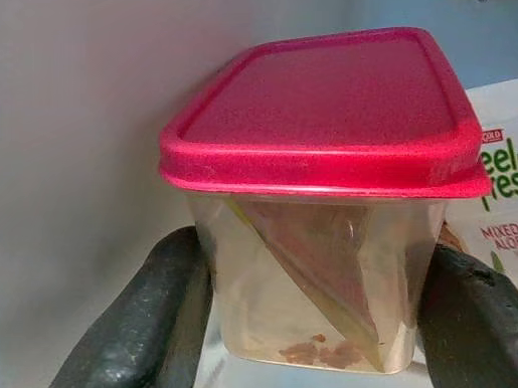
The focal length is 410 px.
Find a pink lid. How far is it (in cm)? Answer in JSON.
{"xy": [364, 114], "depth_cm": 8.3}
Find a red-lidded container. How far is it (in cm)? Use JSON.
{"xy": [319, 159], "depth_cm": 6.7}
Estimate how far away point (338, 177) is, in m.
0.067
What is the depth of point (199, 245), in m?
0.089
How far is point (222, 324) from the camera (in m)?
0.104
